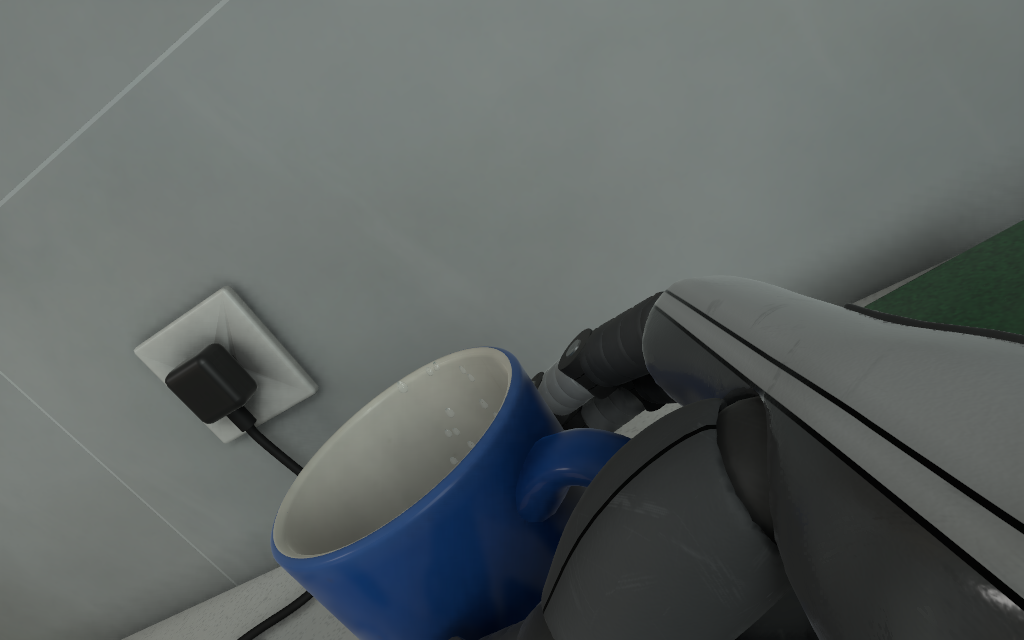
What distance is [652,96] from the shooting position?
0.925ft

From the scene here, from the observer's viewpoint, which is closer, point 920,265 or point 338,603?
point 338,603

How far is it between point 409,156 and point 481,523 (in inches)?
8.86

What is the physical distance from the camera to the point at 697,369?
10.2 centimetres

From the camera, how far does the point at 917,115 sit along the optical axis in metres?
0.276

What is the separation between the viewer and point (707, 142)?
0.289m

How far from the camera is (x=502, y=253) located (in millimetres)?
324

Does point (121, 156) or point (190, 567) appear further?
point (190, 567)

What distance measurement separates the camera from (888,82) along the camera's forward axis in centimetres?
27.1

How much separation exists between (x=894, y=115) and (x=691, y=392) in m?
0.252

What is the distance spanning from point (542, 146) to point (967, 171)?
208mm

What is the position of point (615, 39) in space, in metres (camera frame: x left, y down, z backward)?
(-0.048, -0.131, -0.273)

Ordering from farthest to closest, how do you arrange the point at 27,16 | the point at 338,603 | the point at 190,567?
the point at 190,567 > the point at 27,16 > the point at 338,603

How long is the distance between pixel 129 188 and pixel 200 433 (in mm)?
168

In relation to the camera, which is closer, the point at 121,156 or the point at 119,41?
the point at 119,41

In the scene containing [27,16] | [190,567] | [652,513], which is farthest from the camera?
[190,567]

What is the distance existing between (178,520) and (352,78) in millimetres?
354

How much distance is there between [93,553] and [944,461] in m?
0.579

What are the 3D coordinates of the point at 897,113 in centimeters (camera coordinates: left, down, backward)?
(-18.3, -9.8, -27.6)

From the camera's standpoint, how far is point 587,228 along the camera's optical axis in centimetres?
31.3

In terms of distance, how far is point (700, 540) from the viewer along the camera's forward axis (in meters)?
0.077

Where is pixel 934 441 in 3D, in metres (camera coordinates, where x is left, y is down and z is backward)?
(-0.042, 0.012, -0.057)

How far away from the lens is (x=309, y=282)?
0.342m
